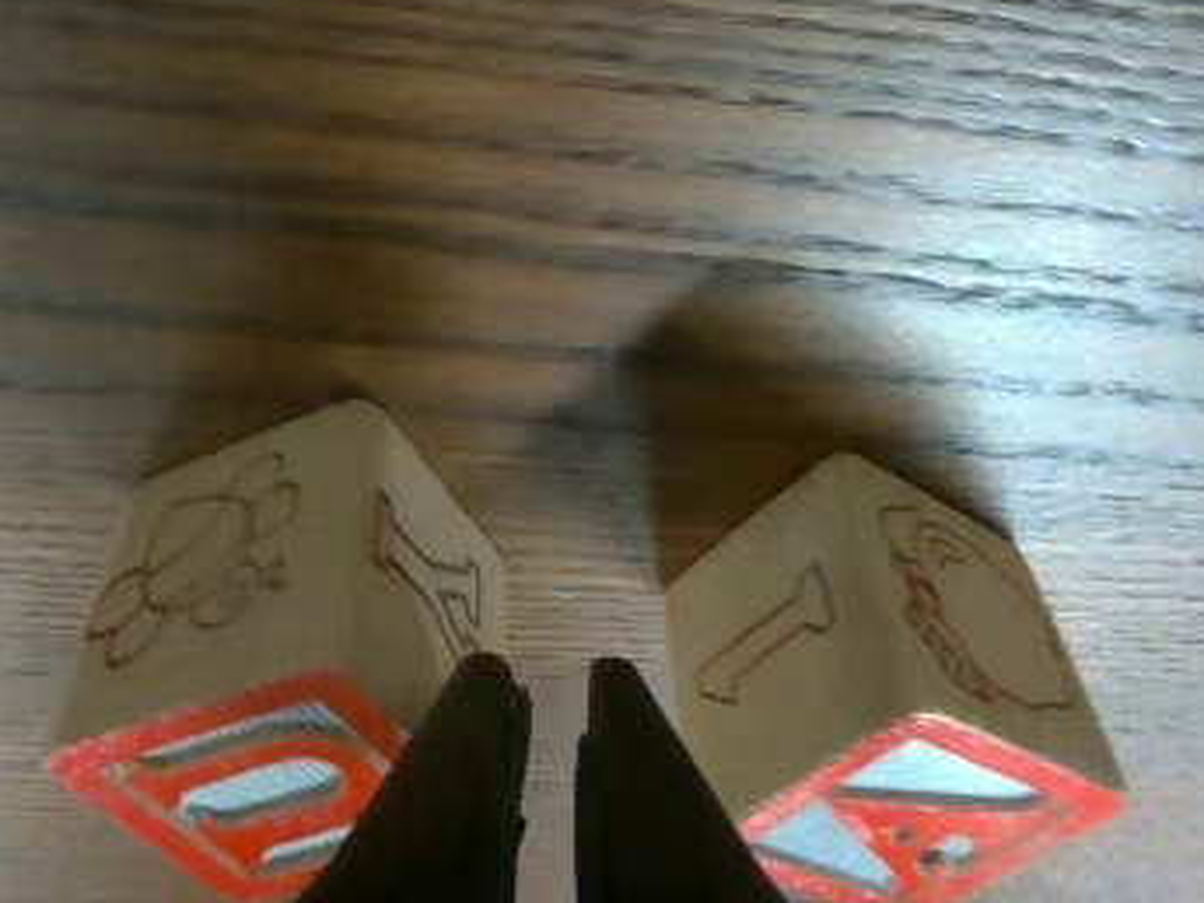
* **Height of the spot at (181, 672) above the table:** 1 inch.
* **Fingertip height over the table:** 1 inch.
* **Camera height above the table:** 3 inches.
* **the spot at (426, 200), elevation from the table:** 0 inches.
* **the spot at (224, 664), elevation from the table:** 1 inch.
